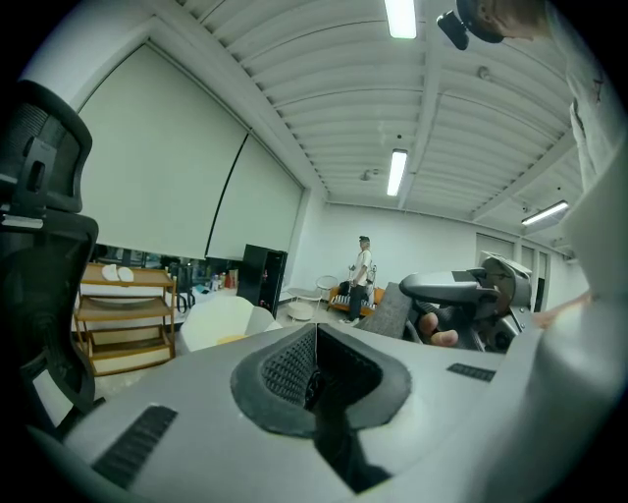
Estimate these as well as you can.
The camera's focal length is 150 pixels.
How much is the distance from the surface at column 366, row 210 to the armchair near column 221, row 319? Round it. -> 3.79 meters
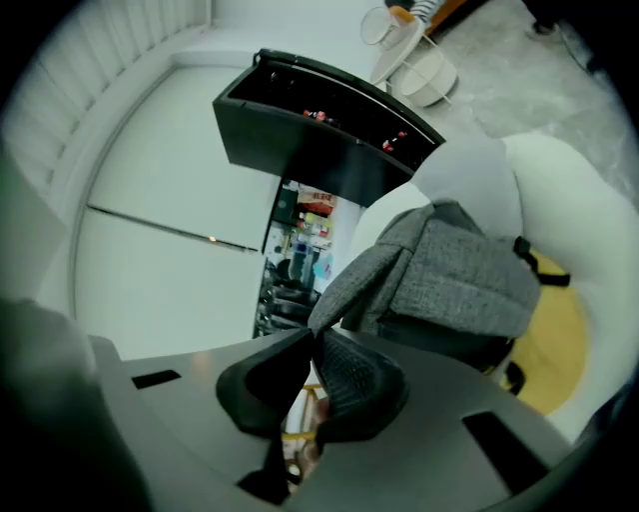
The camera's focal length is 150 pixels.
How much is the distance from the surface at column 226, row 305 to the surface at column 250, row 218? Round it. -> 0.55 meters
